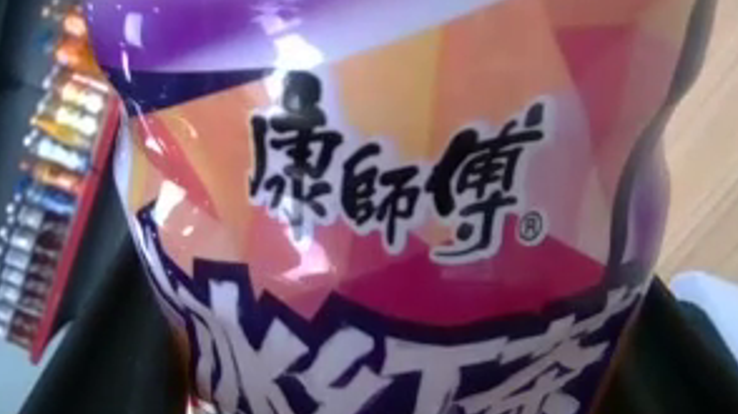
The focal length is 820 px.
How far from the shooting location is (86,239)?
2.11m

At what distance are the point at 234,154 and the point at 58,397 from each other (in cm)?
3.5

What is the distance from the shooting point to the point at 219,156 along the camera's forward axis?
0.225 ft

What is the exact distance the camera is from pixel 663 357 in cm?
9.5

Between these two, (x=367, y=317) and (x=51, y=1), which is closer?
(x=367, y=317)

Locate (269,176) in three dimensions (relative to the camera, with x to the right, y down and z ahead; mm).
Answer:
(-8, -2, 68)

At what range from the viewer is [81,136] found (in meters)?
1.98

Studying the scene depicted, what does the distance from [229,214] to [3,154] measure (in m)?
2.17

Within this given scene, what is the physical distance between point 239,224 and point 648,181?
0.04m

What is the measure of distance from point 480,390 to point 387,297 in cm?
1.5

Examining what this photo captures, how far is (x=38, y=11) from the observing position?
6.166 ft

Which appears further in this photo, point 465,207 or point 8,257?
point 8,257

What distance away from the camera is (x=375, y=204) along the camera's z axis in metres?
0.07

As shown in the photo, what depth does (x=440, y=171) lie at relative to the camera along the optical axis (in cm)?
6.6

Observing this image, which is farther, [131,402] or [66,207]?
[66,207]

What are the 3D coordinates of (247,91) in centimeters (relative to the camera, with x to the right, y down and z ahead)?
(-1.0, -0.9, 6.5)

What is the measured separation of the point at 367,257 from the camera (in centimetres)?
6.9

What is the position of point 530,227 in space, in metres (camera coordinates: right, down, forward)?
(0.013, 0.002, 0.071)

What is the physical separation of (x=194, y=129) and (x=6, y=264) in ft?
7.35

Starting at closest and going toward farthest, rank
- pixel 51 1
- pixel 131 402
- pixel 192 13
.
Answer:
pixel 192 13 → pixel 131 402 → pixel 51 1

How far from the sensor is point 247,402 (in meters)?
0.08

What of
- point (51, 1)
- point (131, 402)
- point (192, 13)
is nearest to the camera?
point (192, 13)
